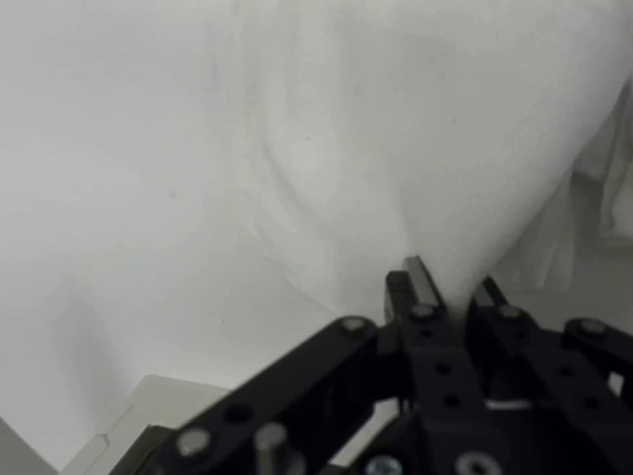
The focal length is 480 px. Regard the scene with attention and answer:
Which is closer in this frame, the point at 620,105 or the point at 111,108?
the point at 620,105

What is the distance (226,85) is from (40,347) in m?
0.315

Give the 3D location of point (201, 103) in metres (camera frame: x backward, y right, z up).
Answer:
(-0.296, -0.069, 0.080)

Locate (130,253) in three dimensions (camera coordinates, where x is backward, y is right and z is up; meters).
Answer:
(-0.366, -0.136, -0.011)

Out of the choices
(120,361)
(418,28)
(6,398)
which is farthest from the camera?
(6,398)

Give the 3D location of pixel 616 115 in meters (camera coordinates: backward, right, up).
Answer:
(-0.199, 0.127, 0.052)

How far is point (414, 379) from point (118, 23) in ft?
0.931

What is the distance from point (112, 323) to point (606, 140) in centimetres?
37.2

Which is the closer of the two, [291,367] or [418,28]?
[291,367]

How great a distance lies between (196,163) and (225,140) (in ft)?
0.093

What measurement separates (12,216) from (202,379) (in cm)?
19.4

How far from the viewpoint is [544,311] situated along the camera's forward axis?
26.5 centimetres

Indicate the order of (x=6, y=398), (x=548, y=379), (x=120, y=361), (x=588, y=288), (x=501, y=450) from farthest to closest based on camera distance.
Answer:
(x=6, y=398), (x=120, y=361), (x=588, y=288), (x=548, y=379), (x=501, y=450)

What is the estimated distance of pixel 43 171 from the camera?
0.361m

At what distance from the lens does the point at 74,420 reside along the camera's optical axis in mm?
478

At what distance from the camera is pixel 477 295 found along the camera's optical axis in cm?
14.1

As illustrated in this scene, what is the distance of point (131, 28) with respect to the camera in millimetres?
291

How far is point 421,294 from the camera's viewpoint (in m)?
0.141

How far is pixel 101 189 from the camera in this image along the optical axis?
34.9 cm

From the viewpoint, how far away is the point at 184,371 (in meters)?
0.401

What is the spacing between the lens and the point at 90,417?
0.469 meters

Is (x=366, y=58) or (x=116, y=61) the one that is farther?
(x=116, y=61)

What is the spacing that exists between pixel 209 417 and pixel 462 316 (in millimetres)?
84
